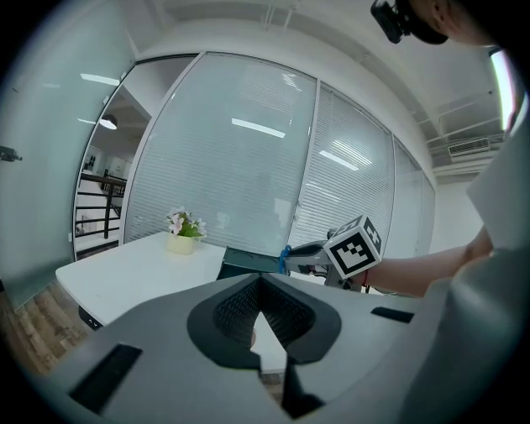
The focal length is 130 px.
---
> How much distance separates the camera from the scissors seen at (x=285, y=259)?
It's roughly 0.268 m from the lens.
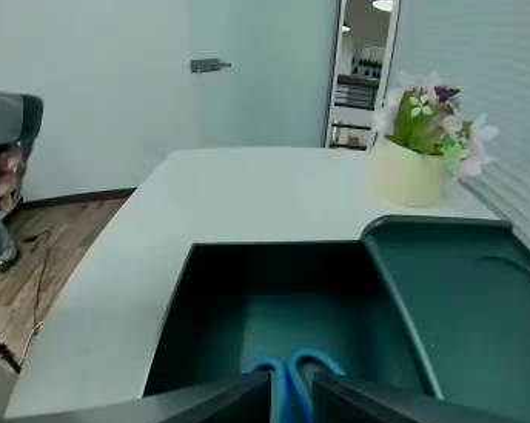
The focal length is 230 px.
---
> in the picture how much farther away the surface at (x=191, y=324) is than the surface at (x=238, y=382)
Around 0.055 m, I think.
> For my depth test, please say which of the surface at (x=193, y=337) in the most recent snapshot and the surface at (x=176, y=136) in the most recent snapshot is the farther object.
That's the surface at (x=176, y=136) in the most recent snapshot.
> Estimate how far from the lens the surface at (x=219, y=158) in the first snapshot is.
0.718 m, roughly.
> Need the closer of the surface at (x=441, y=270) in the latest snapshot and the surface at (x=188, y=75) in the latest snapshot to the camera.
Pretty sure it's the surface at (x=441, y=270) in the latest snapshot.
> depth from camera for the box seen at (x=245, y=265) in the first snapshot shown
About 0.422 m from the camera.
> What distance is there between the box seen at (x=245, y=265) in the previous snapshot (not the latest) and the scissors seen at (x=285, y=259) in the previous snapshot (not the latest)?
I get 0.207 m.
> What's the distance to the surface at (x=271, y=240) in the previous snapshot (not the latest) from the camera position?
0.785 m.
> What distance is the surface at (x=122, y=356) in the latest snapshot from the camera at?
Somewhere near 0.144 m.
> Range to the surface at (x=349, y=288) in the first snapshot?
Roughly 0.195 m.
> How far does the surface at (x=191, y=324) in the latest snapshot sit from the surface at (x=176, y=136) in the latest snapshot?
The distance is about 1.680 m.
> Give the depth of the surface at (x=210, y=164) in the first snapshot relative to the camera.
Close to 0.709 m.
